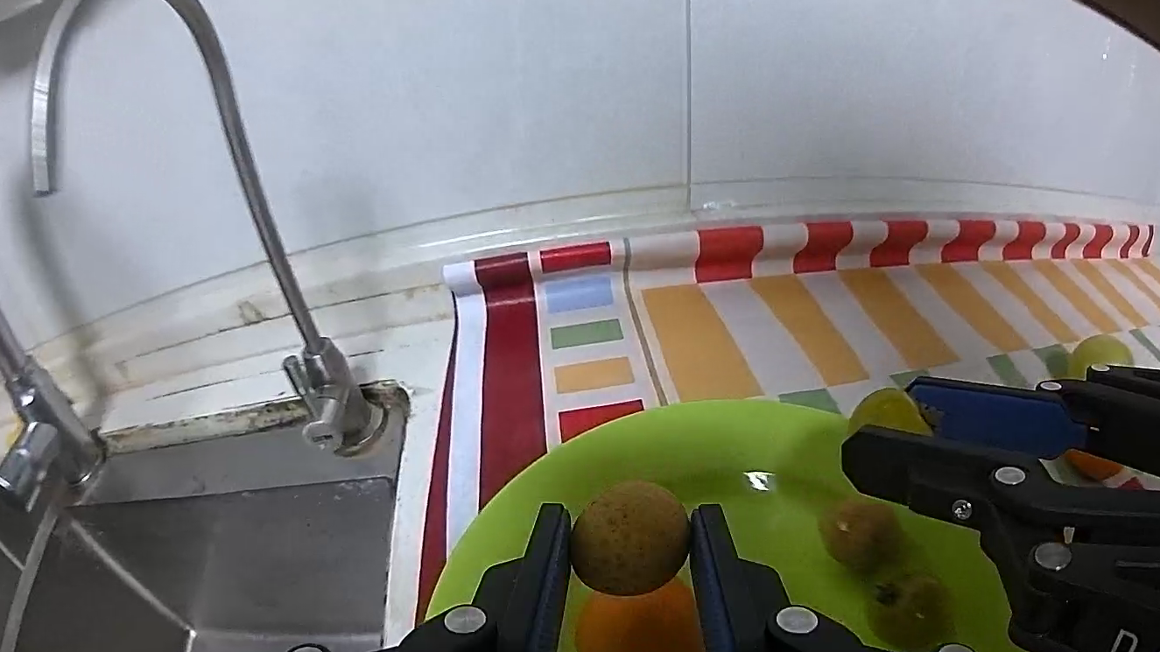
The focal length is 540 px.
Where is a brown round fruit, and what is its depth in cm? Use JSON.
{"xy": [630, 548], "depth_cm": 11.0}
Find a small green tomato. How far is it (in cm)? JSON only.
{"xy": [908, 606], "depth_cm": 15.1}
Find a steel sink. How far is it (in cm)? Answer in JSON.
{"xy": [197, 576], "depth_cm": 21.0}
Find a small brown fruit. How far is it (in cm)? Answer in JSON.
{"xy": [851, 533], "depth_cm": 17.7}
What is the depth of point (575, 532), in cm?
11.6
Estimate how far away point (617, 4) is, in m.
0.240
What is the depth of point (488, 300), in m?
0.329
